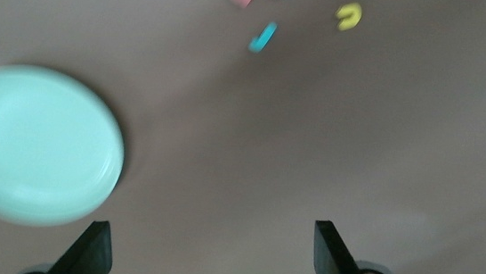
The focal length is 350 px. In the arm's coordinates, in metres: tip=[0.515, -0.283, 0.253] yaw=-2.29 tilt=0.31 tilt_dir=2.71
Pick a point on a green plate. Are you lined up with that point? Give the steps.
Green plate: pixel (35, 145)
Where the gripper would land: (205, 66)
Offset right in the picture ≈ -0.210 m
Offset up in the picture ≈ -0.087 m
Picture right, in the arm's axes = (cos(yaw), sin(yaw)) = (cos(-2.29), sin(-2.29)) = (-0.659, -0.752)
Picture up, in the arm's axes = (-sin(yaw), cos(yaw)) = (0.752, -0.659)
Move = offset right × picture right + offset up × picture up = -0.210 × (-0.659, -0.752) + (-0.087) × (0.752, -0.659) = (0.073, 0.215) m
Goal = tip + move = (0.515, -0.283) + (0.073, 0.215) = (0.588, -0.068) m
Length of the move = √(0.073² + 0.215²) = 0.227 m
Lined up (within 0.02 m)? 0.227 ≥ 0.02, so no
